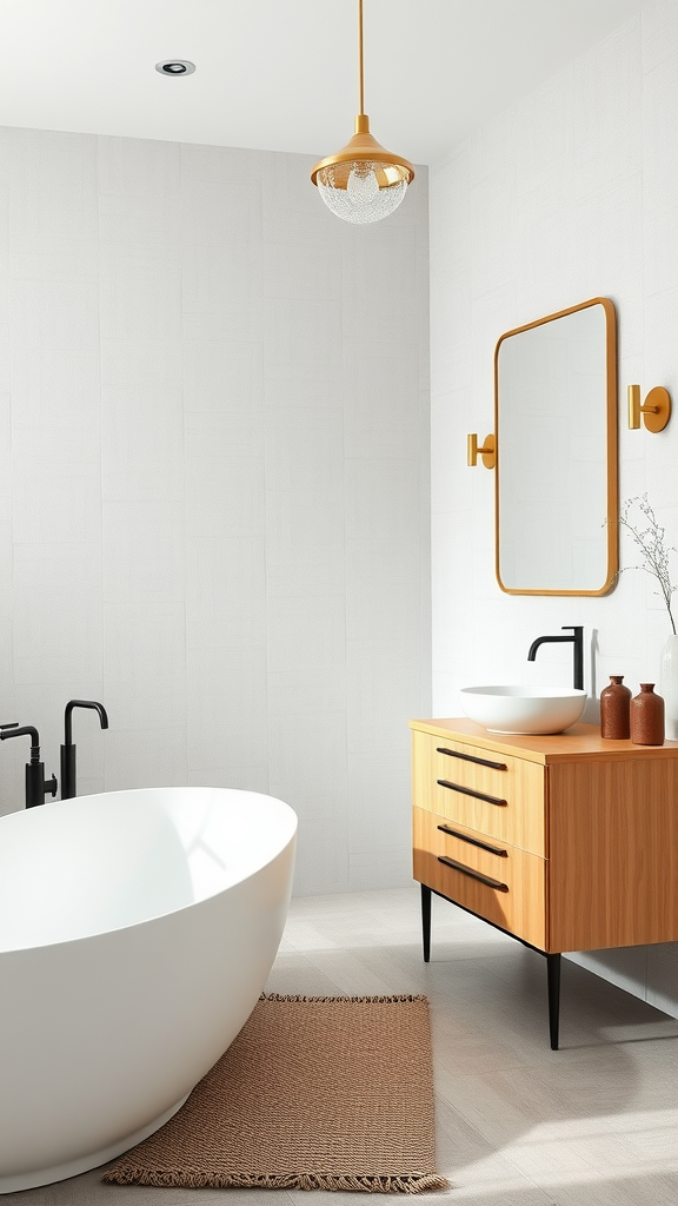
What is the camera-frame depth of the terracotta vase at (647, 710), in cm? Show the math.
Opposite edges: (647, 682), (647, 746)
Physical size across the view ~ 16.6 cm
Size in the image = 746 - 682 = 64 px
Focal length ~ 1180 px
Distance from the camera = focal length * physical size / size in the image = 1180 * 16.6 / 64 = 306.1 cm
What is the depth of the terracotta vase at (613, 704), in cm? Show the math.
Opposite edges: (615, 675), (615, 740)
Physical size across the view ~ 17.7 cm
Size in the image = 740 - 675 = 65 px
Distance from the camera = focal length * physical size / size in the image = 1180 * 17.7 / 65 = 321.3 cm
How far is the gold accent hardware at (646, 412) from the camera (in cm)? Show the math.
Opposite edges: (655, 386), (655, 433)
Physical size across the view ~ 13.2 cm
Size in the image = 433 - 386 = 47 px
Distance from the camera = focal length * physical size / size in the image = 1180 * 13.2 / 47 = 331.4 cm
